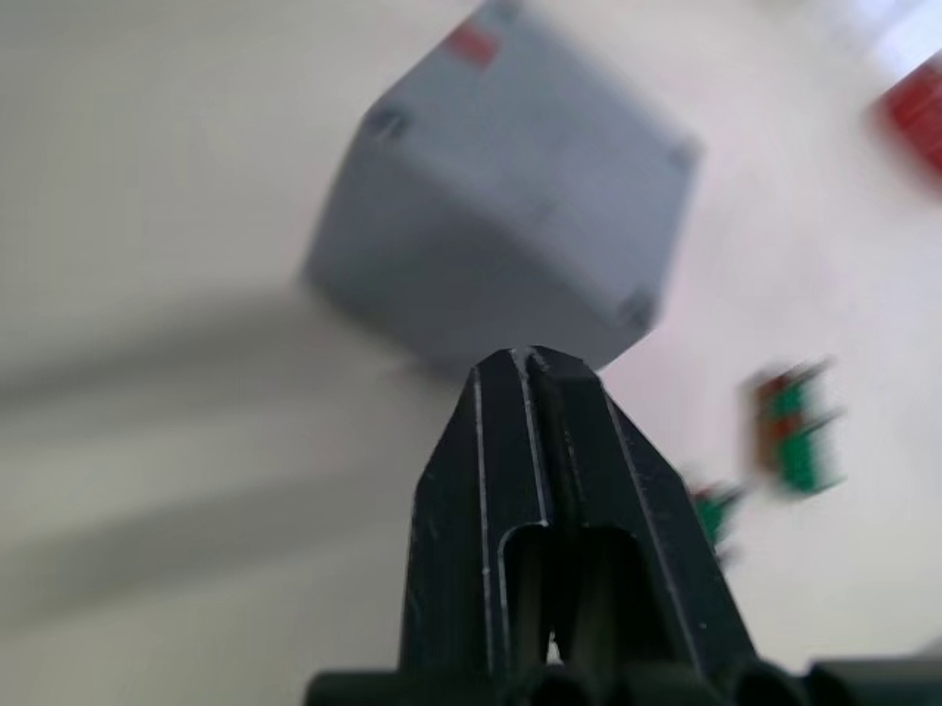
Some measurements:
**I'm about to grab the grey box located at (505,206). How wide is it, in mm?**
69 mm

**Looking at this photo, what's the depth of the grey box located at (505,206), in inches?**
4.4 in

